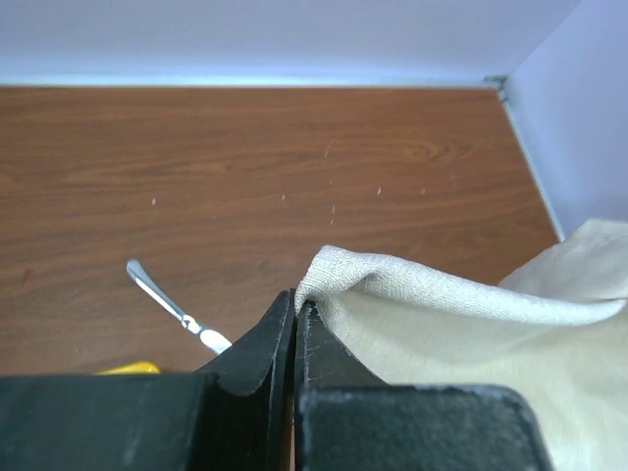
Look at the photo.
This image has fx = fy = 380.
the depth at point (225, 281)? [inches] approximately 21.1 in
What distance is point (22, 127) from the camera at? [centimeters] approximately 53.7 cm
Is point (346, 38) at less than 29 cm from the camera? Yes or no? no
